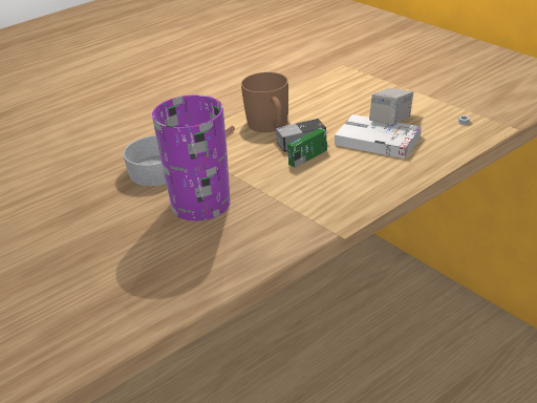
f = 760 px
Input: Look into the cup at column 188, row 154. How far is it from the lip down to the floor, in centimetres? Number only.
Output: 14
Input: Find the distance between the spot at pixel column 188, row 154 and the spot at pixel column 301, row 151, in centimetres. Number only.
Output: 22
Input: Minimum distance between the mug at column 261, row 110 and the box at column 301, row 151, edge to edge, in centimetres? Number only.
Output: 6
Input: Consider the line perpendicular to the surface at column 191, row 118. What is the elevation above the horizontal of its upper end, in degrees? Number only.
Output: 1
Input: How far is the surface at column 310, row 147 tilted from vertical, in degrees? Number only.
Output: 0
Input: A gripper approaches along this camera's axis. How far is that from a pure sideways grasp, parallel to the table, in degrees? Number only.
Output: 34
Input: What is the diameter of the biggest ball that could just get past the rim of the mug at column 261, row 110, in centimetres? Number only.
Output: 7
